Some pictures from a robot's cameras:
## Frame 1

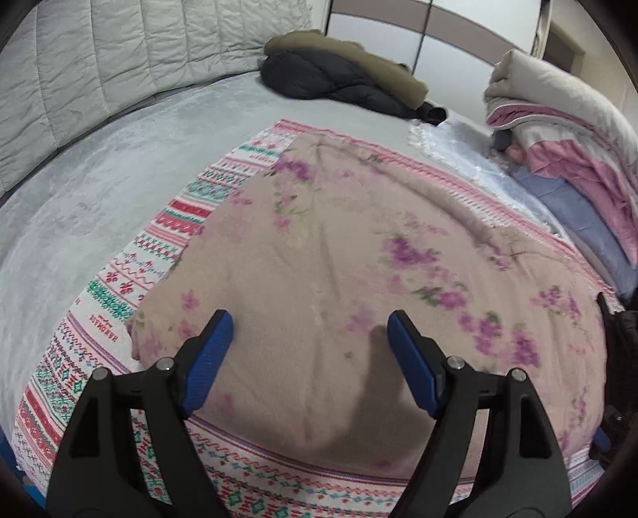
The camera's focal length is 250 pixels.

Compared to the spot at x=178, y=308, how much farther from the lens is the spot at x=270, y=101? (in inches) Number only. 17.3
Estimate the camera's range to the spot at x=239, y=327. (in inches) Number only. 4.4
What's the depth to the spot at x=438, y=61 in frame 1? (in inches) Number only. 49.9
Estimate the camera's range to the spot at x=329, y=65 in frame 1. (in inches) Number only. 21.8
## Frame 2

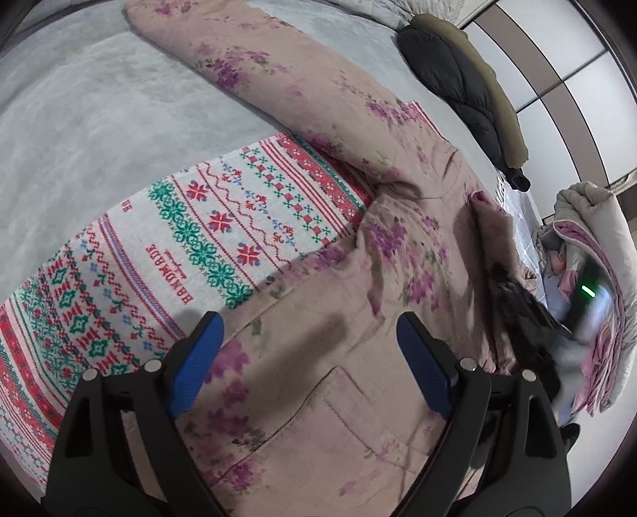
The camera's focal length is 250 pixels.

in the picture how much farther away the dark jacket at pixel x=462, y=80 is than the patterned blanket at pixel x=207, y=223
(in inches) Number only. 11.5
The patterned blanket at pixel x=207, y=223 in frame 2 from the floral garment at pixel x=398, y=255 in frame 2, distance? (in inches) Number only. 5.1
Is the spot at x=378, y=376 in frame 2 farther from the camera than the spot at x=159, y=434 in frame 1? yes
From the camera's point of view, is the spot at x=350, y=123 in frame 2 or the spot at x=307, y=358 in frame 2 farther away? spot at x=350, y=123 in frame 2
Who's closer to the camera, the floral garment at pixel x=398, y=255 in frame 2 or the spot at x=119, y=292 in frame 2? spot at x=119, y=292 in frame 2
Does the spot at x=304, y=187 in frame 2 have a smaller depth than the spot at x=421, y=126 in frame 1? yes
